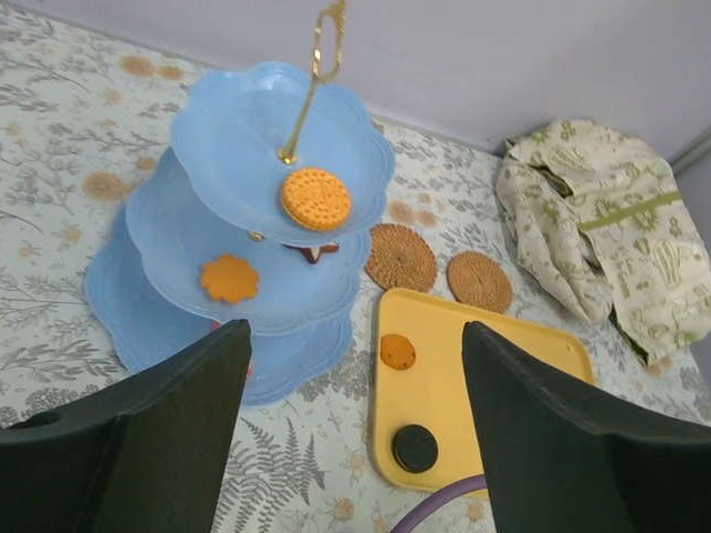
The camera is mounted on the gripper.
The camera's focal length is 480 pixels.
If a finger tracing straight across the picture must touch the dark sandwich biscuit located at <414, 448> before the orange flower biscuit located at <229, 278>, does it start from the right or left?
Right
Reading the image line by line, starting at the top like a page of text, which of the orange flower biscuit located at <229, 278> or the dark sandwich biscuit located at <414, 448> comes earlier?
The orange flower biscuit
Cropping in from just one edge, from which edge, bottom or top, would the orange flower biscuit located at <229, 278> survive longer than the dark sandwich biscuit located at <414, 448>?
Bottom
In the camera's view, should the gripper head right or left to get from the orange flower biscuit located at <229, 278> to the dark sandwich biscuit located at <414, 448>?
Right
